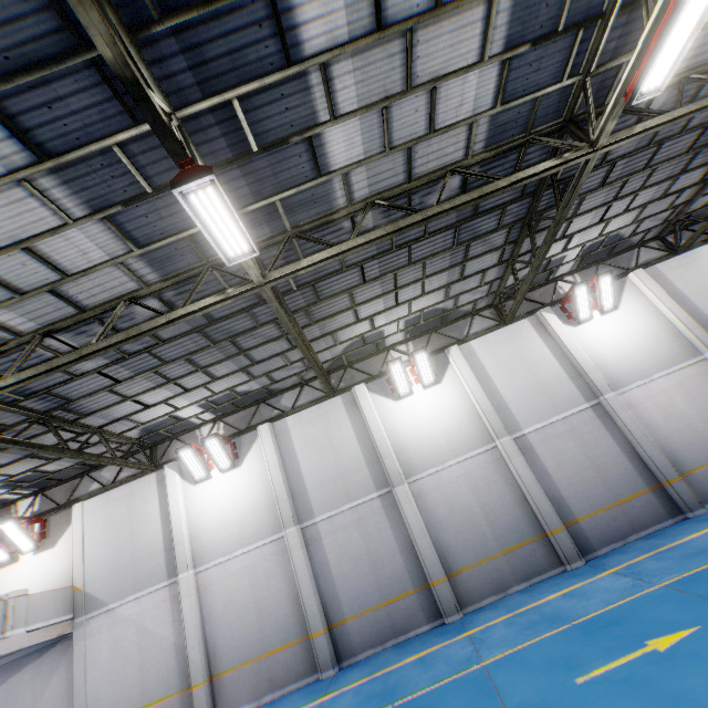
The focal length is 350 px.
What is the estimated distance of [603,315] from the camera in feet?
45.5

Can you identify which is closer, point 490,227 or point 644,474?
point 490,227

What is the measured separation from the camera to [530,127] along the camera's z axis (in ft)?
25.3

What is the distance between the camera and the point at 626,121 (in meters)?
8.69

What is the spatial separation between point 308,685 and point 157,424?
381 inches

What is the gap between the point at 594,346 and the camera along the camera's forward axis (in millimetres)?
13406

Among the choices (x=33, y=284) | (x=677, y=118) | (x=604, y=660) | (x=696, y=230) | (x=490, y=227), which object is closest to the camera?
(x=604, y=660)

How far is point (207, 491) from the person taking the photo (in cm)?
1327

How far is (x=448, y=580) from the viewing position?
11047 millimetres

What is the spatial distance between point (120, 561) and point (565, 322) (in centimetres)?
1890

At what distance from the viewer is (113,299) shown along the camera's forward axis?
25.1ft

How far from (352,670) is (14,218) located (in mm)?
13001

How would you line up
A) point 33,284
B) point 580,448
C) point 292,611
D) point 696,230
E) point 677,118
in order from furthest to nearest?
point 696,230 > point 580,448 > point 292,611 > point 677,118 > point 33,284

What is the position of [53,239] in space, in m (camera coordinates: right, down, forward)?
(-5.21, -1.99, 6.14)

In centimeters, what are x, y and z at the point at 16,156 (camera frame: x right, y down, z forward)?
(-477, -278, 499)

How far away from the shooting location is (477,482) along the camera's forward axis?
475 inches

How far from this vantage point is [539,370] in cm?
1334

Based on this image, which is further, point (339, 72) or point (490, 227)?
point (490, 227)

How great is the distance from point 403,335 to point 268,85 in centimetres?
1014

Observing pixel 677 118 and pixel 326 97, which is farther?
pixel 677 118

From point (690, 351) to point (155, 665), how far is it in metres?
21.1

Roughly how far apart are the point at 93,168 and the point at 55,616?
14215mm

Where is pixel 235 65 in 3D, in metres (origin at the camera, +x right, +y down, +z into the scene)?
(-1.68, -4.08, 5.02)
